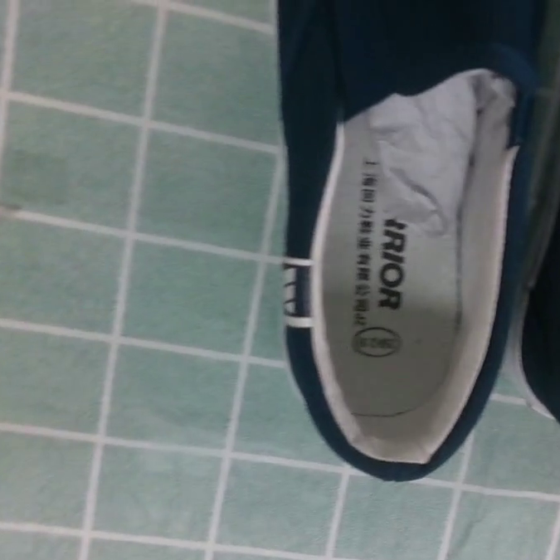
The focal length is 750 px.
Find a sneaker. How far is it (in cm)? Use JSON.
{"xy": [410, 73], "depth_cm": 19.9}
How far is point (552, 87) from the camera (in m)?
0.277
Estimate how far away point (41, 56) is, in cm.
26.2
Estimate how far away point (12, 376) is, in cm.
28.3
